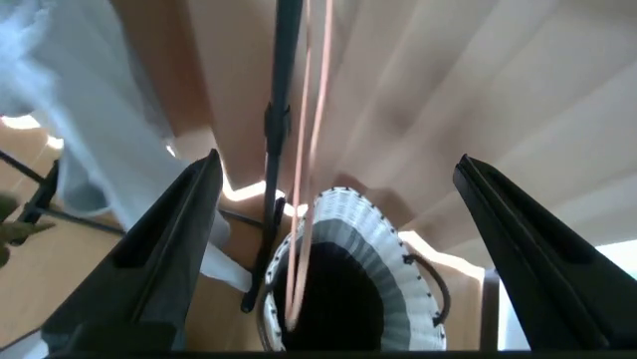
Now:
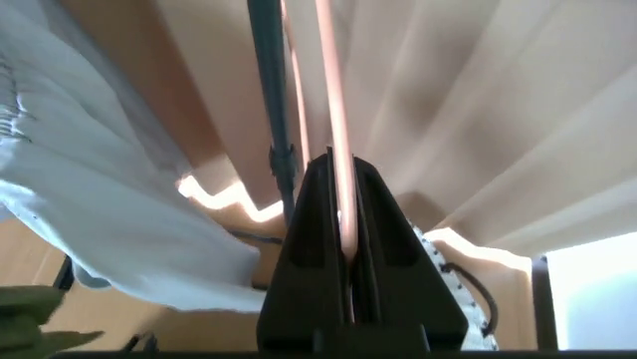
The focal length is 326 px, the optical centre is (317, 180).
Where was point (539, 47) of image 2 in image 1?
[522, 62]
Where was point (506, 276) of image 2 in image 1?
[460, 282]
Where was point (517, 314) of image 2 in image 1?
[465, 319]
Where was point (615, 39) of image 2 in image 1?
[584, 66]
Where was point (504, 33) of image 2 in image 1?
[493, 43]
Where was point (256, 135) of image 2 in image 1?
[246, 109]
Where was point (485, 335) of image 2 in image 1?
[435, 324]
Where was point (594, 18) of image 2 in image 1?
[570, 43]
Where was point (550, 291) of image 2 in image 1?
[498, 300]
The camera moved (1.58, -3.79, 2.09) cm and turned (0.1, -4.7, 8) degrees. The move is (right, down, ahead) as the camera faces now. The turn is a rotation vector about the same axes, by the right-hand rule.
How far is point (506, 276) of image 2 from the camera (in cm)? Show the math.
In image 1: (460, 282)
Lens distortion: small
With the camera's turn undone = (460, 282) rotated by (-0.1, 4.7, -8) degrees = (507, 263)
Shift in y = 263 − 276 = -13 px
Pixels from centre = 263 − 180 = 83 px
Depth = (focal length × move down − pixels from centre × move ahead) / shift = (326 × (-3.79) − 83 × 2.09) / (-13) = (-1235.54 − 173.47) / (-13) = -1409.01 / (-13) = 108.4 cm
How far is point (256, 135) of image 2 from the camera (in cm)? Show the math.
In image 1: (246, 109)
Lens distortion: small
With the camera's turn undone = (246, 109) rotated by (-0.1, 4.7, -8) degrees = (265, 119)
Shift in y = 119 − 135 = -16 px
Pixels from centre = 119 − 180 = -61 px
Depth = (focal length × move down − pixels from centre × move ahead) / shift = (326 × (-3.79) − (-61) × 2.09) / (-16) = (-1235.54 − (-127.49)) / (-16) = -1108.05 / (-16) = 69.3 cm
